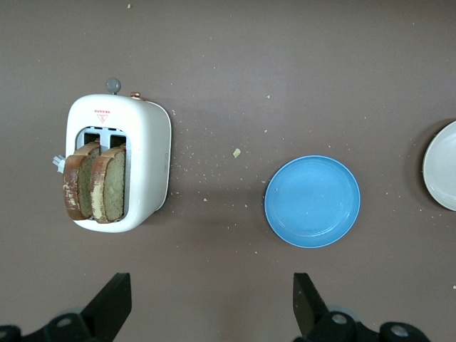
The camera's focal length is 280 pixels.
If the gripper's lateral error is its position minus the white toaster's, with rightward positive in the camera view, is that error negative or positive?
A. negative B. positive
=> B. positive
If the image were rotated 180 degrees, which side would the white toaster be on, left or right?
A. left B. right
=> B. right
